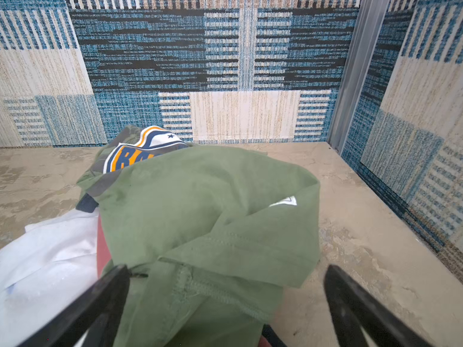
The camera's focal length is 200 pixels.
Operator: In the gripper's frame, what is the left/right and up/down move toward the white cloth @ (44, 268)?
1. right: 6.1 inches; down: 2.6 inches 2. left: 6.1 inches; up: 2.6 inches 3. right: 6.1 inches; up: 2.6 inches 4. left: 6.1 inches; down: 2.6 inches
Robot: 4. left: 6.1 inches; down: 2.6 inches
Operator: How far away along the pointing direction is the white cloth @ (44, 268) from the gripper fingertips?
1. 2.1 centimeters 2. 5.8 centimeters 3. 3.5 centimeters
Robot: 2. 5.8 centimeters
